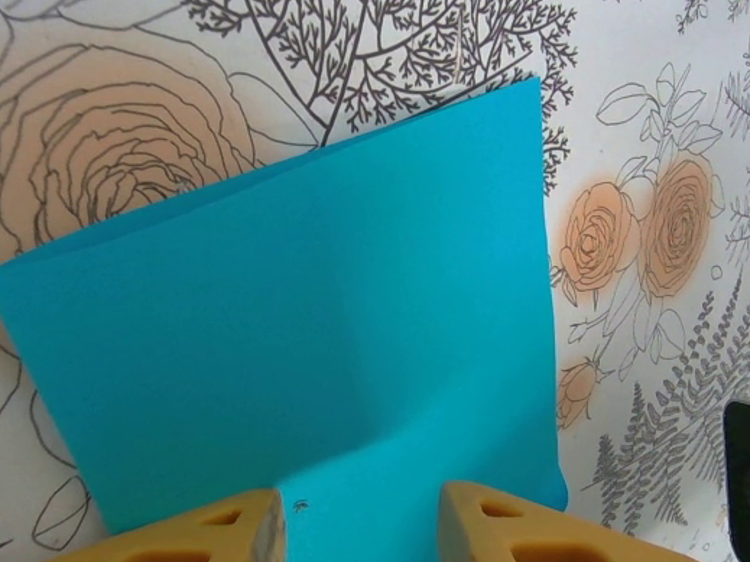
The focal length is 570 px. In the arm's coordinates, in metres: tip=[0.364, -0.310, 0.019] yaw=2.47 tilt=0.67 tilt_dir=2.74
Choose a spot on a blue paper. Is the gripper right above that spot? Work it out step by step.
Blue paper: pixel (320, 325)
Spot straight below the gripper: (329, 488)
Offset right in the image ≈ -0.001 m
Offset up in the image ≈ 0.031 m
Image right, in the arm's axes = (cos(yaw), sin(yaw)) = (cos(2.47), sin(2.47)) = (-0.783, 0.622)
Image up, in the arm's axes = (-sin(yaw), cos(yaw)) = (-0.622, -0.783)
Move = offset right · image right + offset up · image up = -0.001 · (-0.783, 0.622) + 0.031 · (-0.622, -0.783) = (-0.018, -0.025) m
Target = tip + move = (0.364, -0.310) + (-0.018, -0.025) = (0.346, -0.335) m
Length of the move = √((-0.018)² + (-0.025)²) = 0.031 m
Lined up (within 0.02 m)? 0.031 ≥ 0.02, so no
